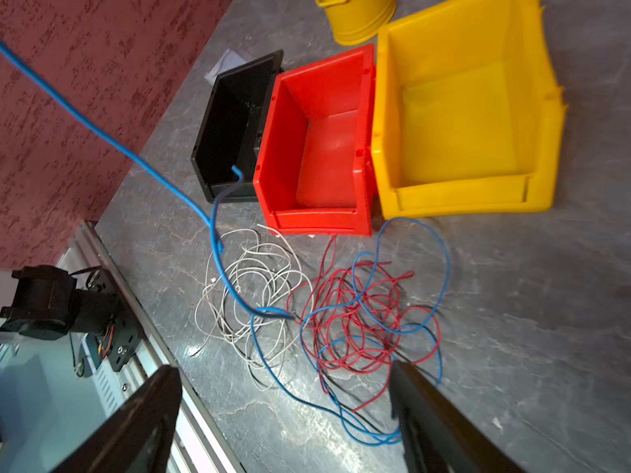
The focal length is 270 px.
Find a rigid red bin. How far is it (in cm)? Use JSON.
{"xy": [314, 175], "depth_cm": 35.7}
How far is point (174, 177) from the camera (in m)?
0.532
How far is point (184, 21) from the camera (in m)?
0.674
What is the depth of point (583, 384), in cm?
18.7
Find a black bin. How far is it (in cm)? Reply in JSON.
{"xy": [227, 144], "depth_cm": 42.8}
